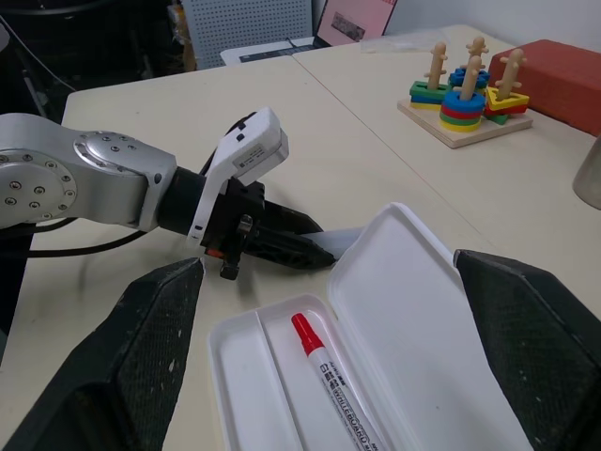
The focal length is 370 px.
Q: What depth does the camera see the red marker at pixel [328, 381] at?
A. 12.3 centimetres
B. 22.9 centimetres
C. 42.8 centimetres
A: B
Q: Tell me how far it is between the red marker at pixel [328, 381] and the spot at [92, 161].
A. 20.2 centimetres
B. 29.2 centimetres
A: A
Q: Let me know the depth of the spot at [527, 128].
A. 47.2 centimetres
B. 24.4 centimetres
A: A
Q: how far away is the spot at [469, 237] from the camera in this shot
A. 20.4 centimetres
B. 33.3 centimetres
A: B
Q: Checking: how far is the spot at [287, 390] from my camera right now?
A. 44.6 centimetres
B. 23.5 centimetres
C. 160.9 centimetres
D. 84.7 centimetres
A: B
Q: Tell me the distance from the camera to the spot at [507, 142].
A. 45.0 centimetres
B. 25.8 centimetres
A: A
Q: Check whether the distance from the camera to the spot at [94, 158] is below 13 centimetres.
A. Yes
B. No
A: B
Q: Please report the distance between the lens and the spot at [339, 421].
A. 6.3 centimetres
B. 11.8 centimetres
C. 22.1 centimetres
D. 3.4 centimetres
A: C
